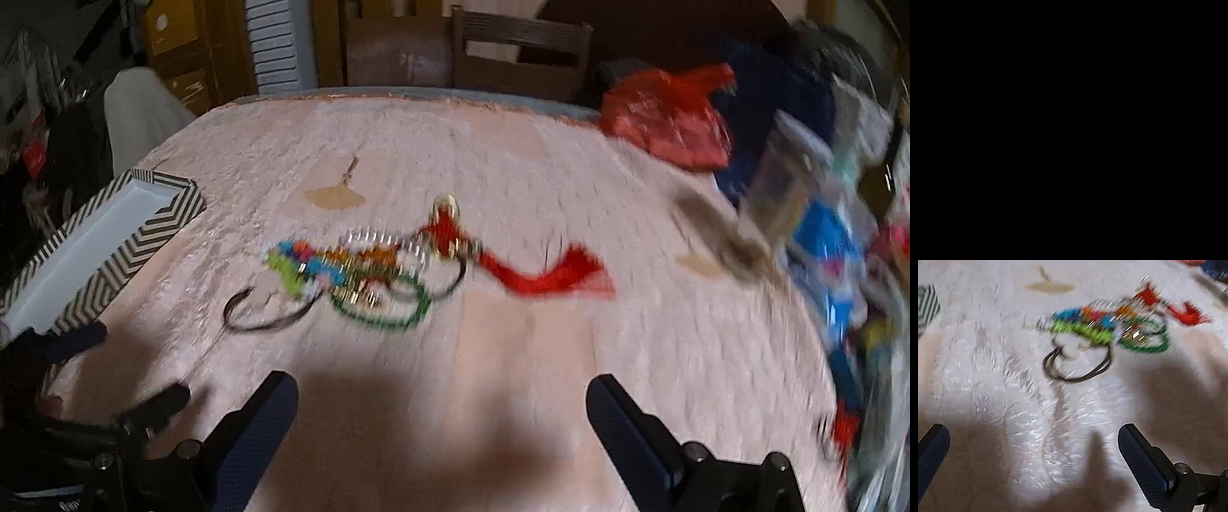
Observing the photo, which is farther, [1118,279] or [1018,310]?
[1118,279]

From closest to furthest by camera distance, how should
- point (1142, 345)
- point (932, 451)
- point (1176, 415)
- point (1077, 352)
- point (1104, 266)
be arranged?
point (932, 451) → point (1176, 415) → point (1077, 352) → point (1142, 345) → point (1104, 266)

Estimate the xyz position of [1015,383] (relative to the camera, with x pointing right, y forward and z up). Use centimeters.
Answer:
(-4.7, 16.4, 0.2)

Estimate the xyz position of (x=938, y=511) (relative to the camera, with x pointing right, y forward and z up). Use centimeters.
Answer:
(-8.2, 9.3, -8.7)

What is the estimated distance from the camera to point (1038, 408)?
0.15 meters

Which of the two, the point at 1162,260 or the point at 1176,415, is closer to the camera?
the point at 1176,415

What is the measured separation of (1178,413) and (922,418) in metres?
0.22

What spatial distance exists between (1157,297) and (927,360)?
29.4cm

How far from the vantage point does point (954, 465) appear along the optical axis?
11.5cm

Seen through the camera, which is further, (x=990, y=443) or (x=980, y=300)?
(x=980, y=300)

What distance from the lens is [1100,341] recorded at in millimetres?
193

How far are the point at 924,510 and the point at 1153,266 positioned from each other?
57.8cm

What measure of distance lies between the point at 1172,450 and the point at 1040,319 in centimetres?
18.9

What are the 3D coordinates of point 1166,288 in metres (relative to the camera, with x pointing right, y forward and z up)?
(0.190, 0.332, 0.179)

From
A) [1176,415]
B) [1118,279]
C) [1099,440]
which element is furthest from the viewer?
[1118,279]

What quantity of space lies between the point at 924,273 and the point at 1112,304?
0.38 metres

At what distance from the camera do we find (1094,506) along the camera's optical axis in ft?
0.38

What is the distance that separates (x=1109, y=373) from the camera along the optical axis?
18.5 cm

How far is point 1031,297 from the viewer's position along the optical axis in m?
0.25

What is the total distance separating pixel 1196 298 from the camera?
1.110ft

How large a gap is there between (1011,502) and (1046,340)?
151 mm

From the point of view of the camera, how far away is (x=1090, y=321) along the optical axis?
0.20m

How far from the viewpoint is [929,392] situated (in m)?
0.14
